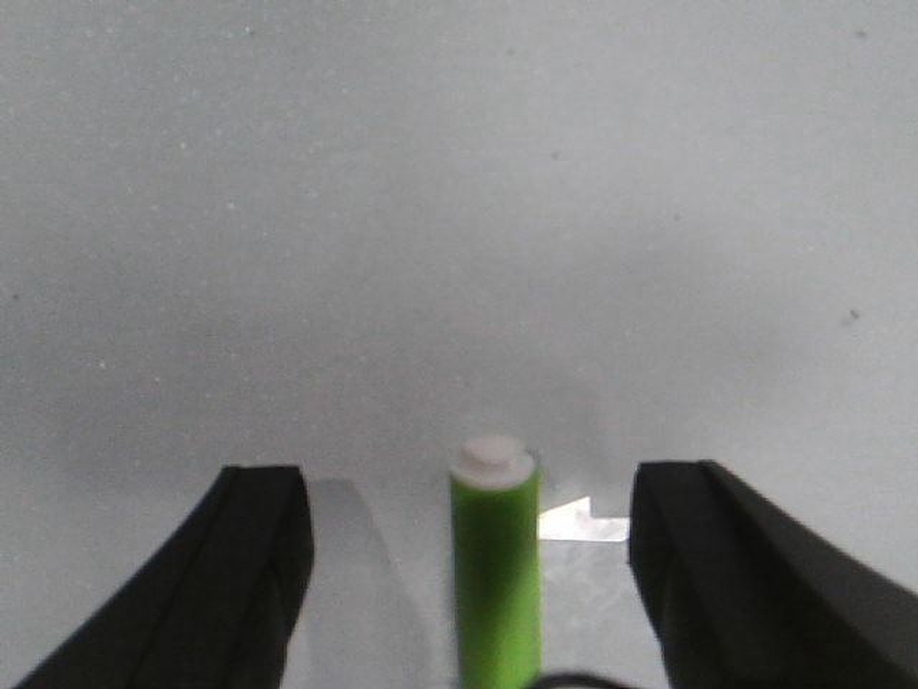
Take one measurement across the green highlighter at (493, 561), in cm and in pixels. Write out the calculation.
True span ≈ 1.6 cm
Edge pixels: (453, 561), (540, 561)
Span in pixels = 540 − 453 = 87 px
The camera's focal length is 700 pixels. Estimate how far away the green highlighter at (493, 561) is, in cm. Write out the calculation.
Distance from the camera = focal length × true span / span in pixels = 700 × 1.6 / 87 = 12.9 cm
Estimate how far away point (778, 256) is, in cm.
12.4
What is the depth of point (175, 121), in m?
0.12
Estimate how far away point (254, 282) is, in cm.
12.2
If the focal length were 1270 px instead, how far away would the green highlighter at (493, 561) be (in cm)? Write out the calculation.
Distance from the camera = focal length × true span / span in pixels = 1270 × 1.6 / 87 = 23.4 cm
